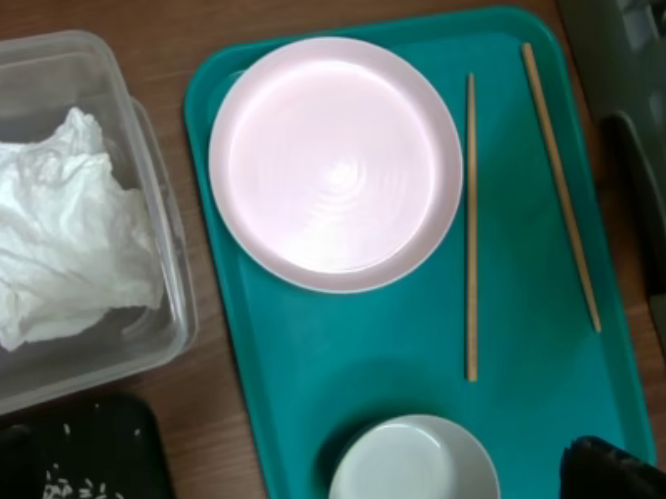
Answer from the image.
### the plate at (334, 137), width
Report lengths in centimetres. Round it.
19 centimetres

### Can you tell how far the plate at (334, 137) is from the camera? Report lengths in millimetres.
Approximately 409 millimetres.

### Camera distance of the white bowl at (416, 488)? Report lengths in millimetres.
It's roughly 401 millimetres from the lens.

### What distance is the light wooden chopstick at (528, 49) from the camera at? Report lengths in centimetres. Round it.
44 centimetres from the camera.

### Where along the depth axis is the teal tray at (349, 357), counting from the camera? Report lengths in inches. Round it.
Somewhere near 16 inches.

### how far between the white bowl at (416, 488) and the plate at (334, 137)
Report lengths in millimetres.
Around 269 millimetres.

